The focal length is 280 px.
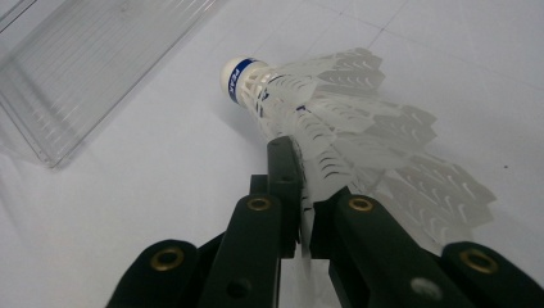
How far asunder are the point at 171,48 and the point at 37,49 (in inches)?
5.50

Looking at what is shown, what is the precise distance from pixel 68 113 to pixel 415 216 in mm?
233

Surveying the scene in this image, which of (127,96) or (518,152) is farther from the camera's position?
(127,96)

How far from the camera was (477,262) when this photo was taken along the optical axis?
0.181ft

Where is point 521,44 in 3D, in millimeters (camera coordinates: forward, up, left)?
(143, 56, -128)

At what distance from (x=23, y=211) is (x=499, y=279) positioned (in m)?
0.244

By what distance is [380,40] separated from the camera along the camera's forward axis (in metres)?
0.164

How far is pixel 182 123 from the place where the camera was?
0.177 m

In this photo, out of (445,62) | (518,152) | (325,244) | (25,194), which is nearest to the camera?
(325,244)

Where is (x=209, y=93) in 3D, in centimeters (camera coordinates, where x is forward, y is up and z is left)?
(18.1, 3.9, 4.0)

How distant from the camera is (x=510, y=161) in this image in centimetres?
12.4

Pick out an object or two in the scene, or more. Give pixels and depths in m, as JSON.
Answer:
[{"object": "white shuttlecock", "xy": [302, 109], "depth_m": 0.107}]

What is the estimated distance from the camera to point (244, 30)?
195 mm

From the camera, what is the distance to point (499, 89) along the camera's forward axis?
0.449 feet

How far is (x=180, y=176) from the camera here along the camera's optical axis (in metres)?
0.163

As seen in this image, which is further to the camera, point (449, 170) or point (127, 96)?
point (127, 96)

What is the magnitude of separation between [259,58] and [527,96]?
0.144 m

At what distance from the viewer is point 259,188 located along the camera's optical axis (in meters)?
0.088
